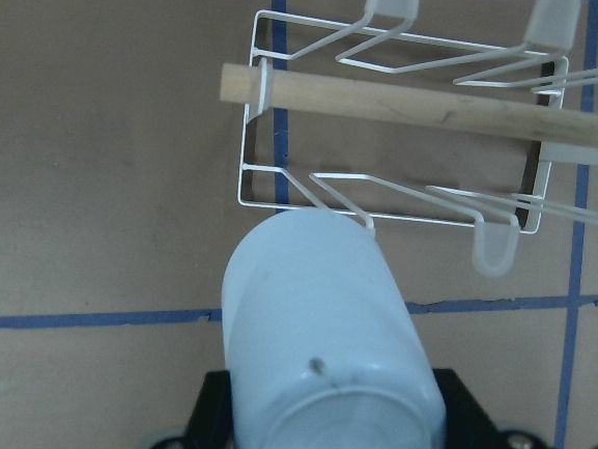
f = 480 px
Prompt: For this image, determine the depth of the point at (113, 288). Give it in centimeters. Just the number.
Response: 35.0

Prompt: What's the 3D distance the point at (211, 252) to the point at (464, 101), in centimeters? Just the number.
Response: 22.5

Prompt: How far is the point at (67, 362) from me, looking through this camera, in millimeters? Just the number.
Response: 355

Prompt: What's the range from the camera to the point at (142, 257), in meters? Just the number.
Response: 0.349

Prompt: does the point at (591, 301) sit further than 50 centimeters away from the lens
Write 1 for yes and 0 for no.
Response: 0

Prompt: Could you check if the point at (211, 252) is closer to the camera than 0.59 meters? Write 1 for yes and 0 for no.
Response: 1

